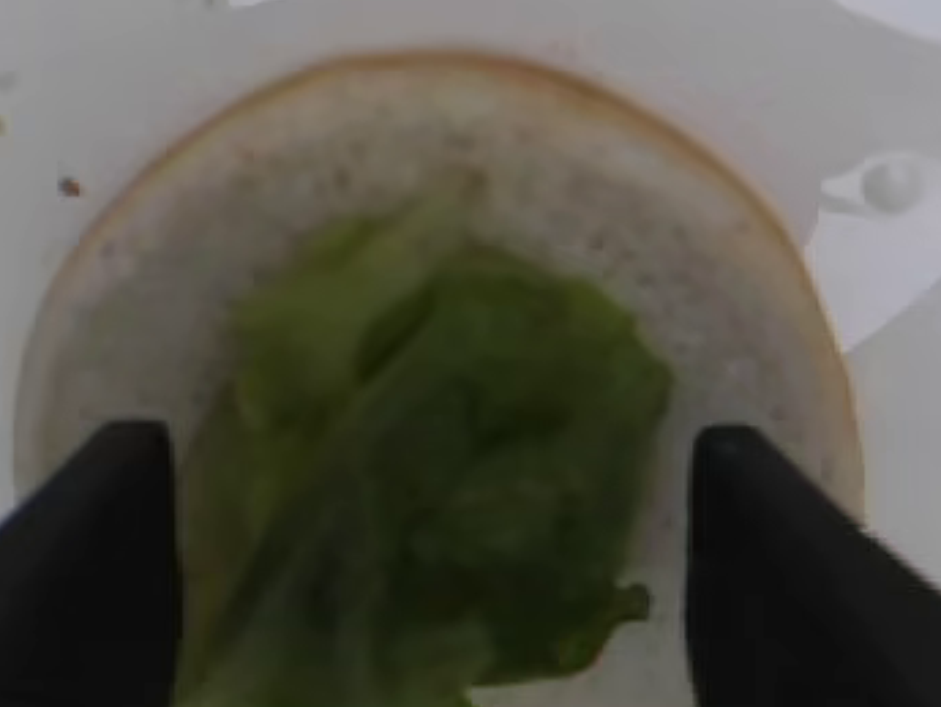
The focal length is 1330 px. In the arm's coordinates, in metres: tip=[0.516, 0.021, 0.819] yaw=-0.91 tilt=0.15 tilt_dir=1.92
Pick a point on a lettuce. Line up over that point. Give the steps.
Lettuce: pixel (413, 481)
Where the gripper would land: (447, 473)
Error right in the picture ≈ -0.003 m
Error up in the picture ≈ 0.000 m
Picture right, in the arm's axes = (cos(yaw), sin(yaw)) = (cos(-0.91), sin(-0.91)) = (0.614, -0.790)
Picture up, in the arm's axes = (-sin(yaw), cos(yaw)) = (0.790, 0.614)
Move = error right · picture right + error up · picture up = -0.003 · (0.614, -0.790) + 0.000 · (0.790, 0.614) = (-0.002, 0.002) m
Goal = tip + move = (0.516, 0.021) + (-0.002, 0.002) = (0.514, 0.023) m
Length of the move = √((-0.002)² + 0.002²) = 0.003 m
Lined up before moving (within 0.02 m)? 0.003 < 0.02, so yes
